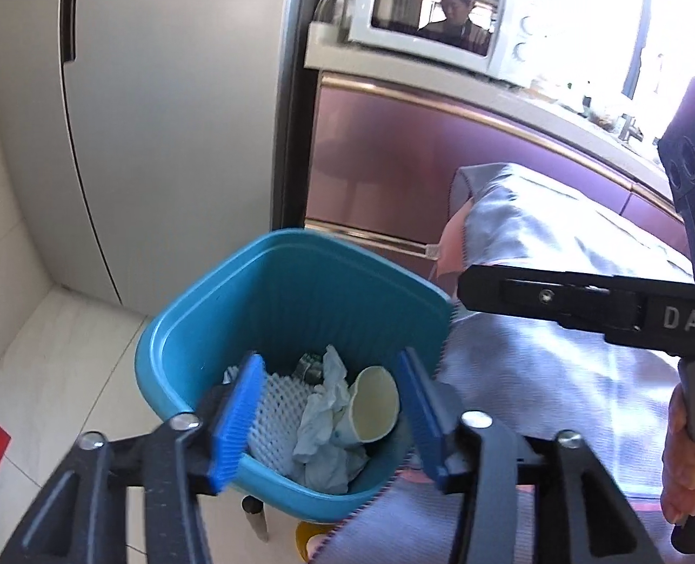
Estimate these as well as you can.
The distance between the lens and the point at (264,256) is 10.9 in.
From the point at (471,147) to the point at (159,459) it is 25.1 in.
The straight-line distance between the point at (380,192) and the point at (129,193) is 21.6 in.
